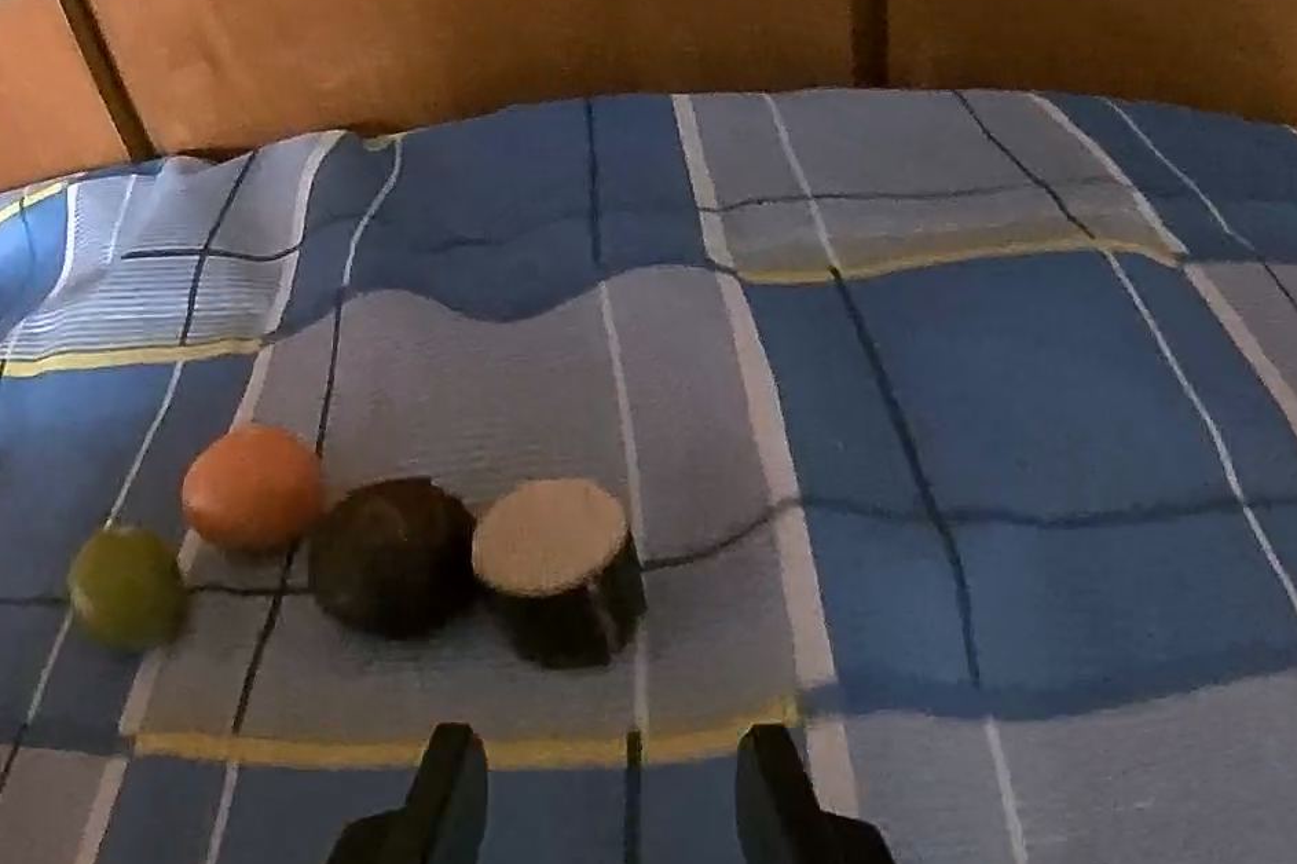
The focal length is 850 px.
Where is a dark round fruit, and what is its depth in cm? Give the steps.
Location: (387, 551)
Edges: (389, 480), (392, 636)
Size in the image = √((392 − 389)² + (636 − 480)²) = 156 px
Physical size ≈ 3.7 cm
Depth = focal length × physical size ÷ size in the image = 850 × 3.7 ÷ 156 = 20.2 cm
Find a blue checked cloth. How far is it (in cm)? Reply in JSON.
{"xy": [1173, 545], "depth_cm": 17.3}
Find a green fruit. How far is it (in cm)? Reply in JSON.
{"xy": [127, 589], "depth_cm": 18.9}
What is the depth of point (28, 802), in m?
0.17
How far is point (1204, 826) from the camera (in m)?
0.13
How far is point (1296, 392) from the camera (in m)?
0.20
